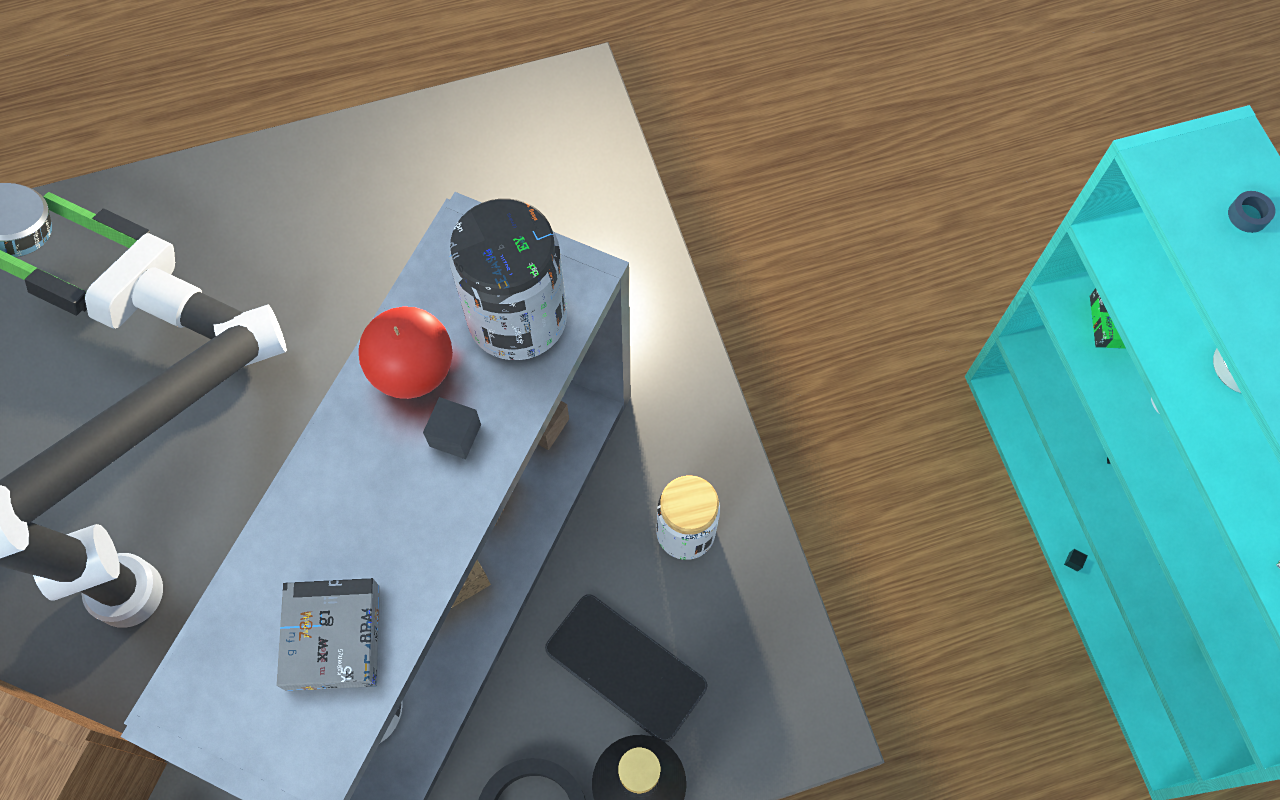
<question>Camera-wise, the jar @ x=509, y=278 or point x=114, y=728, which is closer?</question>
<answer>The jar @ x=509, y=278</answer>
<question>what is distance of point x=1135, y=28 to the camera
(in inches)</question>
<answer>~98.5 inches</answer>
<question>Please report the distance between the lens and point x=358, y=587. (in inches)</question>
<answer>~34.1 inches</answer>
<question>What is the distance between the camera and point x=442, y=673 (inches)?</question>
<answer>~44.9 inches</answer>
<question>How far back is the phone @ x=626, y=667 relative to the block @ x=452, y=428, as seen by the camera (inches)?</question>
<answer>~9.6 inches</answer>
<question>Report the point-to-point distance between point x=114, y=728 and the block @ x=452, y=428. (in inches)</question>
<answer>~20.5 inches</answer>
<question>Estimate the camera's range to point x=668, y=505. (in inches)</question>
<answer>~44.1 inches</answer>
